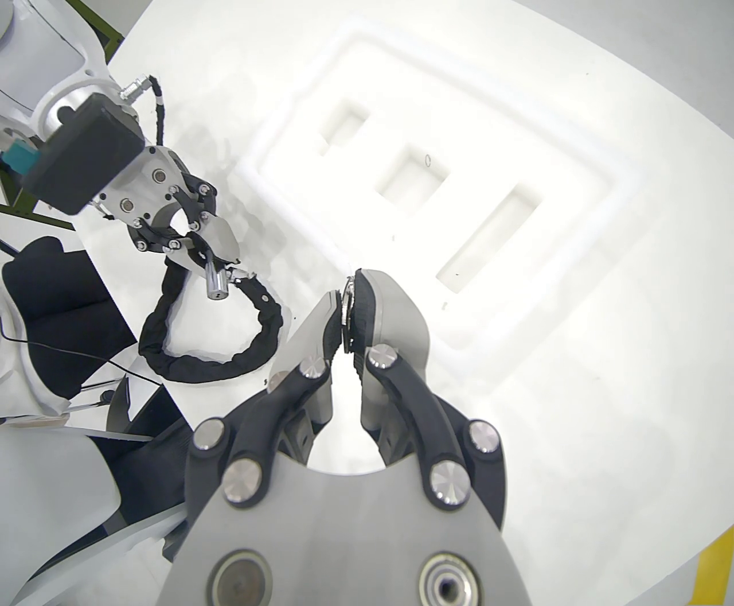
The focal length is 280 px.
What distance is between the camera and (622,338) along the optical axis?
20.7 cm

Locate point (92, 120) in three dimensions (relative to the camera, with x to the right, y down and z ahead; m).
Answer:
(-0.140, -0.091, 0.133)

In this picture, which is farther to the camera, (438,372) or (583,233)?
(438,372)

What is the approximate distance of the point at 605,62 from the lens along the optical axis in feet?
0.712

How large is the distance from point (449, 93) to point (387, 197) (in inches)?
4.02

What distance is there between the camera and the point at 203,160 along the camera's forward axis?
0.356 m

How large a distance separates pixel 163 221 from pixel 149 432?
74.0 centimetres

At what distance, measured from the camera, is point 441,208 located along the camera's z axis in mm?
227

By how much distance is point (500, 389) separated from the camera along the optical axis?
23.4cm

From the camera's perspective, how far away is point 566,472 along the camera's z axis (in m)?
0.213

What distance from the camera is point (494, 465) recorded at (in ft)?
0.212

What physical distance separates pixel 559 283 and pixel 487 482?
222 mm

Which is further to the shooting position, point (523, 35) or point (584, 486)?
point (523, 35)

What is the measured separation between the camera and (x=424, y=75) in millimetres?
234

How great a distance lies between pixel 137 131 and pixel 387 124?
0.192 metres

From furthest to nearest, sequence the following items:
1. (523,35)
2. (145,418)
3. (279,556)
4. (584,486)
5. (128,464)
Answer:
(145,418)
(128,464)
(523,35)
(584,486)
(279,556)

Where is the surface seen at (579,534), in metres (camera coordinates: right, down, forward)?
(0.190, 0.207, 0.206)

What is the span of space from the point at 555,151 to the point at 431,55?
0.442 ft

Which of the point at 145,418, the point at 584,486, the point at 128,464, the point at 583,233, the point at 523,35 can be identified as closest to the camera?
the point at 583,233

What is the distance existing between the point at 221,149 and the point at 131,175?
15.3 cm

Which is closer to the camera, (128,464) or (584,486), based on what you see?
(584,486)

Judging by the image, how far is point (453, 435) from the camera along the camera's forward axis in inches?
2.66

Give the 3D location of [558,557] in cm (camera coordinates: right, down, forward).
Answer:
(17.5, 23.1, 20.9)
